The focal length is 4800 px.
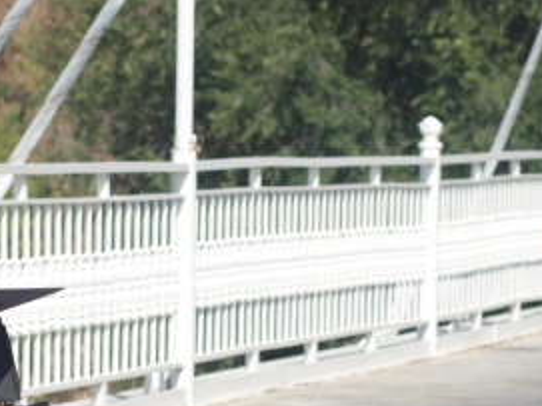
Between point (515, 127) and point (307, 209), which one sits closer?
point (307, 209)

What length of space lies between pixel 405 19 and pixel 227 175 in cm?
547

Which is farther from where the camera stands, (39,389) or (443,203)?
(443,203)

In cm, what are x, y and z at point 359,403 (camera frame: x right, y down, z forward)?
(51, 115, 2759)

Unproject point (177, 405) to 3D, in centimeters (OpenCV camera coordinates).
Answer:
(-52, 111, 2628)

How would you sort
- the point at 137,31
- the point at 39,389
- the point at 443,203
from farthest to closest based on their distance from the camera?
the point at 137,31
the point at 443,203
the point at 39,389

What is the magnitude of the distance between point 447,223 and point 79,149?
32.3 meters

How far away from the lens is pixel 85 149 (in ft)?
218

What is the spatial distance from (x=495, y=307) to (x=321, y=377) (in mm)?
6551

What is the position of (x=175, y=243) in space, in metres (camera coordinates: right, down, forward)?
(-0.52, 0.22, 26.17)

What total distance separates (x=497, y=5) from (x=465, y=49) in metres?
1.42

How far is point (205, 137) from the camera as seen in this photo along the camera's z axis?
67.0m

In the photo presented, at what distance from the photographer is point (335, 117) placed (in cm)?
6616

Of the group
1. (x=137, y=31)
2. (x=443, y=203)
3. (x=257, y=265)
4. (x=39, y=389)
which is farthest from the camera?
(x=137, y=31)

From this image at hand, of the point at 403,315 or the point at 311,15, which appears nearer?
the point at 403,315

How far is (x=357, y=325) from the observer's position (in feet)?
102

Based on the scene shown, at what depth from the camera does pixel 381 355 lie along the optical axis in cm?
3179

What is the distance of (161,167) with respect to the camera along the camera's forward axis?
25361 mm

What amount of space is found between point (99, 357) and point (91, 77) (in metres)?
41.5

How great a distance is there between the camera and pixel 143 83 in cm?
6564

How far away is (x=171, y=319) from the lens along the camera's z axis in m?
26.2

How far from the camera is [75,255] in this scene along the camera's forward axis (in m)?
23.7

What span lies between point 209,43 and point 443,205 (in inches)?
1273
